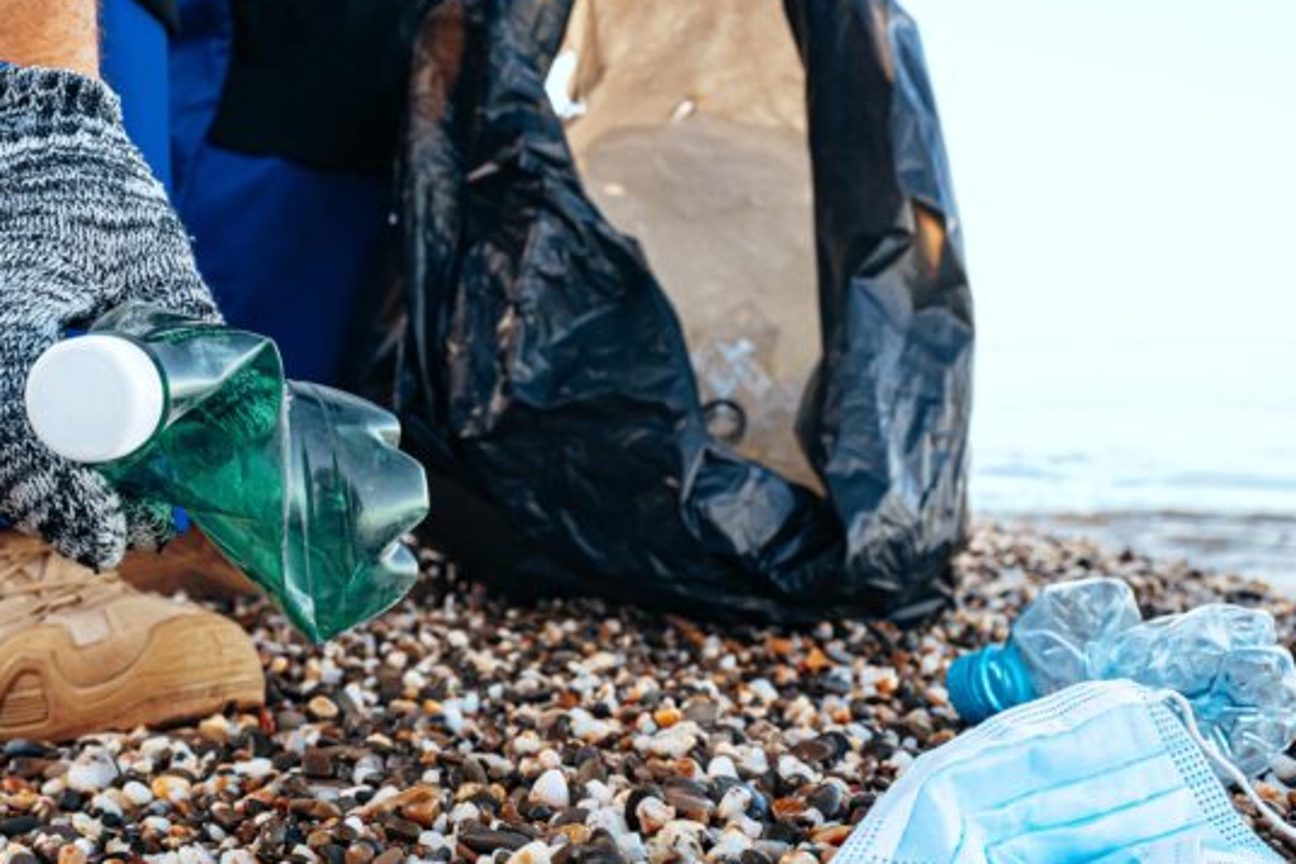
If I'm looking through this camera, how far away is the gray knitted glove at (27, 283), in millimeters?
693 millimeters
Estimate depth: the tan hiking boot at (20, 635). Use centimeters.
93.3 centimeters
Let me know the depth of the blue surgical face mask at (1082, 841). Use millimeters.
718 millimeters
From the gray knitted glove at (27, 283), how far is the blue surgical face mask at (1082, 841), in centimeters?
44.2 centimeters
